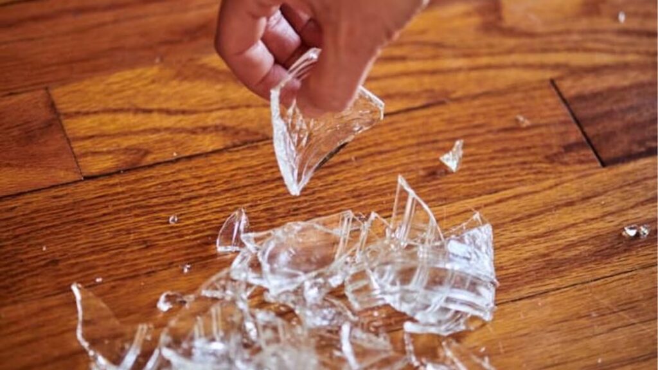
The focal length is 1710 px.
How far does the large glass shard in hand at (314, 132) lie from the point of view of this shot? 83.6 cm.
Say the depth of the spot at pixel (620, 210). 86.4 cm.
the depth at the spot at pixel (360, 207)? 84.9 cm.
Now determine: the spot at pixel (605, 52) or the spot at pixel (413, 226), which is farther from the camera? The spot at pixel (605, 52).
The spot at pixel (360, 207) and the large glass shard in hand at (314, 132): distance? 4.5 cm.
